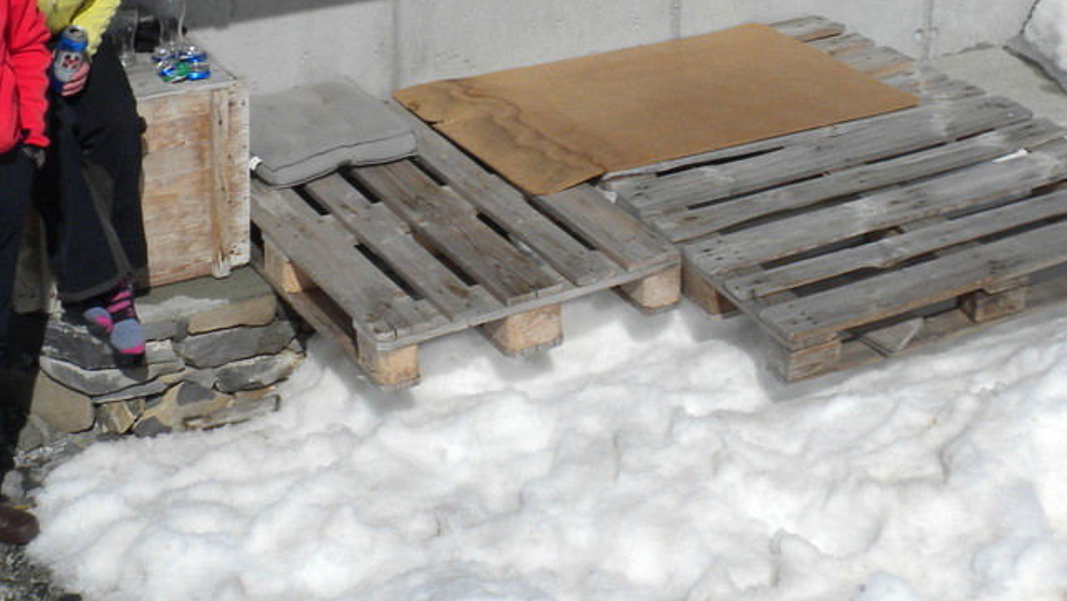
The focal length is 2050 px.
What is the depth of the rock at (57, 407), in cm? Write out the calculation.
Endpoints: (30, 392), (93, 425)
Physical size ≈ 23.3 cm
Apparent size = sqrt((93 - 30)^2 + (425 - 392)^2) = 71 px
Depth = focal length * physical size / apparent size = 2050 * 23.3 / 71 = 672.7 cm
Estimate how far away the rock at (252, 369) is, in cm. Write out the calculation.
Endpoints: (212, 382), (301, 361)
Physical size ≈ 30.5 cm
Apparent size = sqrt((301 - 212)^2 + (382 - 361)^2) = 91 px
Depth = focal length * physical size / apparent size = 2050 * 30.5 / 91 = 687.1 cm
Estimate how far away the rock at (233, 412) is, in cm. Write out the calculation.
Endpoints: (185, 421), (280, 399)
Physical size ≈ 32.4 cm
Apparent size = sqrt((280 - 185)^2 + (421 - 399)^2) = 98 px
Depth = focal length * physical size / apparent size = 2050 * 32.4 / 98 = 677.8 cm
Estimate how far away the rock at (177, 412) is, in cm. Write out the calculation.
Endpoints: (132, 432), (217, 390)
Physical size ≈ 31.4 cm
Apparent size = sqrt((217 - 132)^2 + (432 - 390)^2) = 95 px
Depth = focal length * physical size / apparent size = 2050 * 31.4 / 95 = 677.6 cm
